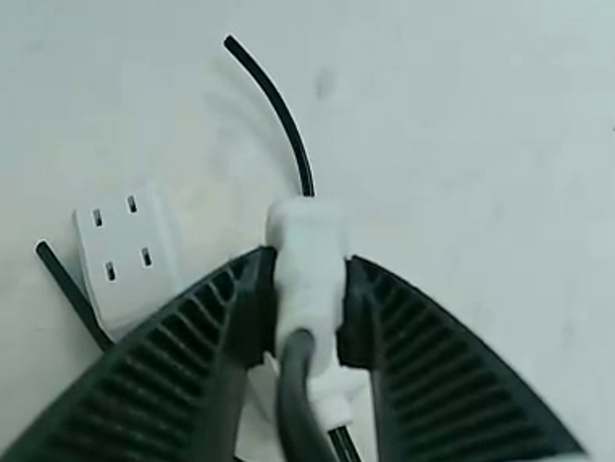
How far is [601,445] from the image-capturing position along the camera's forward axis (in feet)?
0.688

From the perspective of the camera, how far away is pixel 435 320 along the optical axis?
0.111 metres

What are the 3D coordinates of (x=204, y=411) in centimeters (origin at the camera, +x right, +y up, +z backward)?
(-1.3, -2.2, -9.5)

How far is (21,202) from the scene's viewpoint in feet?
0.951

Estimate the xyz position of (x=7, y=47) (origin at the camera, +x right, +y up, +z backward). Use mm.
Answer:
(-137, 83, -331)

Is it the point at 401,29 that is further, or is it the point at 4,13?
the point at 4,13

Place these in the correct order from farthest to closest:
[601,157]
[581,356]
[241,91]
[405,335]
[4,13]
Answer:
[4,13] → [241,91] → [601,157] → [581,356] → [405,335]

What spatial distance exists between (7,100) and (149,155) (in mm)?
78

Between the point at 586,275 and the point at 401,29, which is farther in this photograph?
the point at 401,29

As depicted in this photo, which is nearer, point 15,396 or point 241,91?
point 15,396

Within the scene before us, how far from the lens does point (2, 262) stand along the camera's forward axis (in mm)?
278

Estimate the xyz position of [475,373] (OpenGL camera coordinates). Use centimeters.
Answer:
(2.2, -1.9, -9.8)

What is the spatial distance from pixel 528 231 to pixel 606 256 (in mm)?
25

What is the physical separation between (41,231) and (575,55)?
0.702 ft

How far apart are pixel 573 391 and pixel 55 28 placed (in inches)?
10.39

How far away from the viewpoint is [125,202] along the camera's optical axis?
0.249 meters

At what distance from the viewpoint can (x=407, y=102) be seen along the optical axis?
277 mm

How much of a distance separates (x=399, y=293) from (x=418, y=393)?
2.4 cm

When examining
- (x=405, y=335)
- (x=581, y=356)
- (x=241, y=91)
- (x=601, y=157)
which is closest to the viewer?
(x=405, y=335)

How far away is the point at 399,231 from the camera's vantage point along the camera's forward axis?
0.252 metres

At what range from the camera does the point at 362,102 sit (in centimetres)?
28.1

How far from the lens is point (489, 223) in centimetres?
24.8
